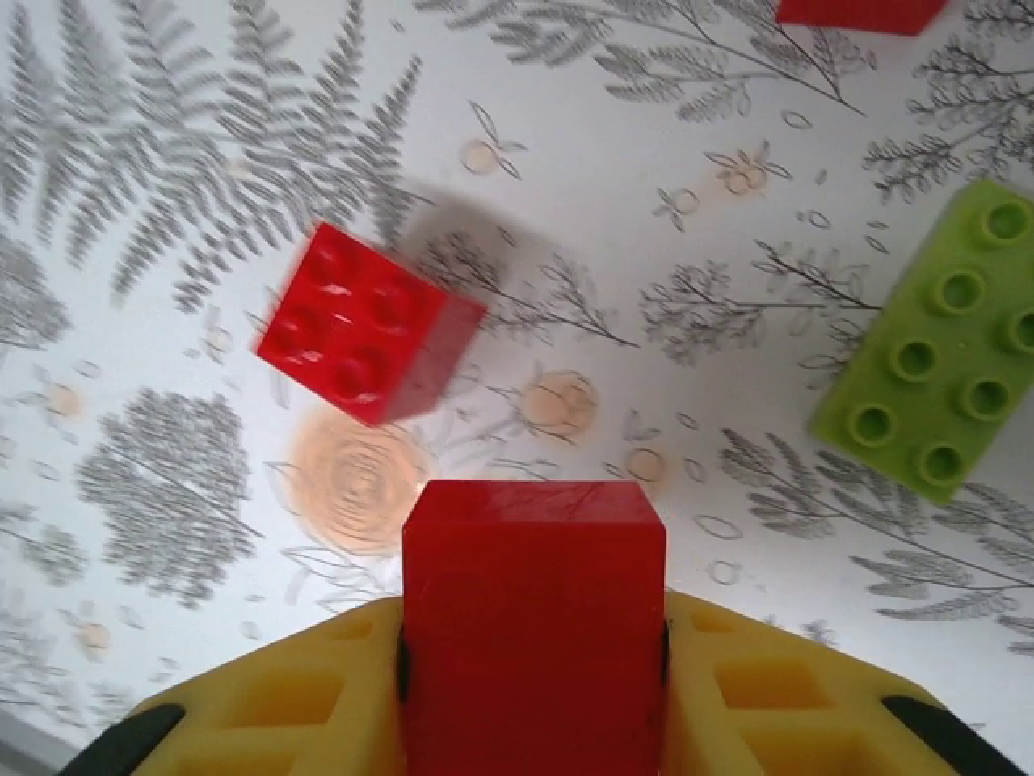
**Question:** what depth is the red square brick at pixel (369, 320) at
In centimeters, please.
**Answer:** About 12.5 centimeters

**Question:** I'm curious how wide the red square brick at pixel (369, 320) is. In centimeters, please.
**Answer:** About 3.1 centimeters

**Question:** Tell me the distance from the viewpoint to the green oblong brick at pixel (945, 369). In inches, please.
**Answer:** About 5.2 inches

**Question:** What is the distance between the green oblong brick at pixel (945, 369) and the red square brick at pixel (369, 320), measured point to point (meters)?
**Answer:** About 0.121 meters

